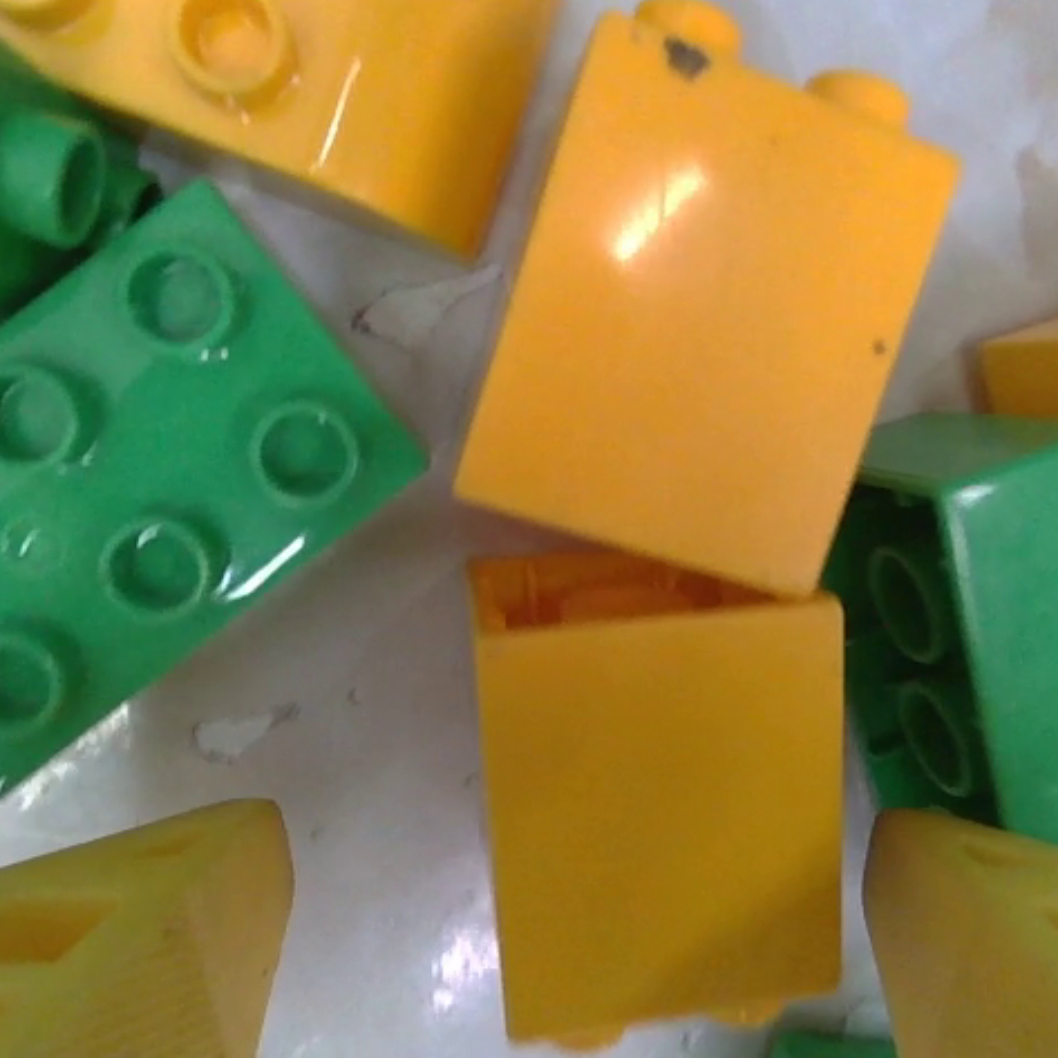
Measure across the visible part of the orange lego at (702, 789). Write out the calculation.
Actual size ~ 3.2 cm
Edges: (487, 808), (844, 778)
Size in the image = sqrt((844 - 487)**2 + (808 - 778)**2) = 358 px
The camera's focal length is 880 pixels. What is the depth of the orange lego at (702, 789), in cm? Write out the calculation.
Depth = focal length * actual size / size in the image = 880 * 3.2 / 358 = 7.9 cm
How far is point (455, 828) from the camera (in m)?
0.107
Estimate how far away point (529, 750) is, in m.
0.075
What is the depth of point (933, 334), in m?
0.106
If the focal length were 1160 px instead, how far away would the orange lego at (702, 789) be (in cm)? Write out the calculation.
Depth = focal length * actual size / size in the image = 1160 * 3.2 / 358 = 10.4 cm
